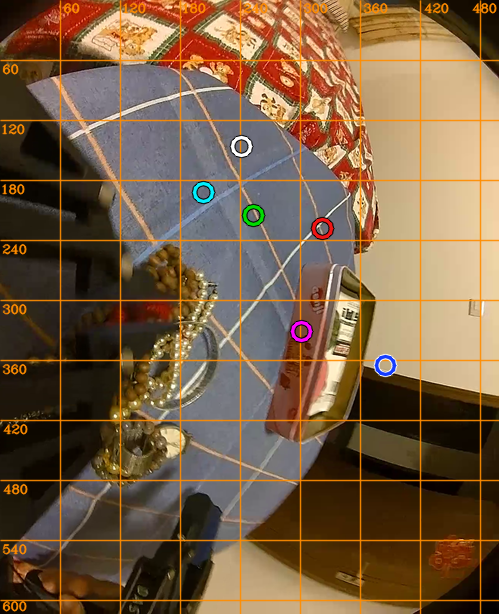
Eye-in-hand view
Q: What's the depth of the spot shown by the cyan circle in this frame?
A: 15.6 cm.
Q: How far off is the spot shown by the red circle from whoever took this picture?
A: 26.9 cm.
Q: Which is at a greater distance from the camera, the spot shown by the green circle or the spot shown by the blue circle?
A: The spot shown by the blue circle.
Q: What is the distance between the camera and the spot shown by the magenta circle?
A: 24.1 cm.
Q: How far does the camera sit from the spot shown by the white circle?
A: 16.8 cm.
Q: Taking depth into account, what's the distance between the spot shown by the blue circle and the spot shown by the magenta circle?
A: 125.3 cm.
